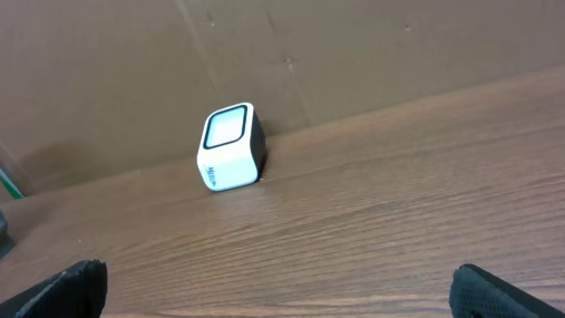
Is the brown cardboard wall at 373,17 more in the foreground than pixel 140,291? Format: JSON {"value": false}
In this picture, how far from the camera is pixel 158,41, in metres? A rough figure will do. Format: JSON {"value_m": 0.63}
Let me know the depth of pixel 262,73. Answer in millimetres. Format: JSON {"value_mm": 622}
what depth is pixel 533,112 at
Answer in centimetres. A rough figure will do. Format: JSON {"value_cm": 44}
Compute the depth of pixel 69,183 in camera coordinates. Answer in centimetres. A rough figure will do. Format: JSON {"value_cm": 88}
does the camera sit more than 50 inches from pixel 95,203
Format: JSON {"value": false}
